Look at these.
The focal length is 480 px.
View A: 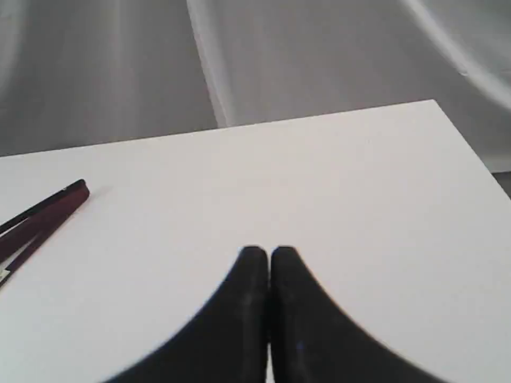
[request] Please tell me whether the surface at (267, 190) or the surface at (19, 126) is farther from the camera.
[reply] When the surface at (267, 190) and the surface at (19, 126) are compared by camera distance, the farther is the surface at (19, 126).
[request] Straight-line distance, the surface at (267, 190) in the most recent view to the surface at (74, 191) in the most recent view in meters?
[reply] The distance from the surface at (267, 190) in the most recent view to the surface at (74, 191) in the most recent view is 0.23m.
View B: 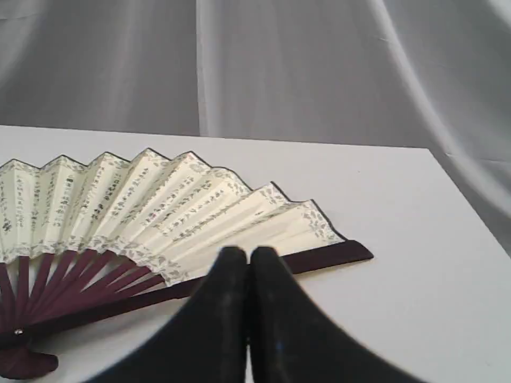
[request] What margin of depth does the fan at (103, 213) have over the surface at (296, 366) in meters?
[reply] The additional distance from the camera to the fan at (103, 213), beyond the surface at (296, 366), is 0.42m.
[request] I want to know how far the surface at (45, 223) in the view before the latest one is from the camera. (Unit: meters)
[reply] From the lens, the surface at (45, 223) in the view before the latest one is about 0.57m away.
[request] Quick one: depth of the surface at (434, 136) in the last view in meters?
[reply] Judging by eye, the surface at (434, 136) in the last view is 1.42m from the camera.
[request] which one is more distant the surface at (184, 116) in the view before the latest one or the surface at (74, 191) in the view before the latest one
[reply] Between the surface at (184, 116) in the view before the latest one and the surface at (74, 191) in the view before the latest one, the one lying at greater depth is the surface at (184, 116) in the view before the latest one.
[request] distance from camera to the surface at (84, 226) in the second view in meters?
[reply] The distance between the lens and the surface at (84, 226) in the second view is 0.46m.
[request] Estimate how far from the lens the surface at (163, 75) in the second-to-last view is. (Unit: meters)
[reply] The camera depth at the surface at (163, 75) in the second-to-last view is 1.40m.
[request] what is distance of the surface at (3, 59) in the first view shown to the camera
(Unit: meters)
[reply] The distance from the camera to the surface at (3, 59) in the first view shown is 1.38m.
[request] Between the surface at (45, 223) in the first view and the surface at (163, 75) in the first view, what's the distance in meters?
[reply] In the real scene, the surface at (45, 223) in the first view and the surface at (163, 75) in the first view are separated by 0.90m, point to point.
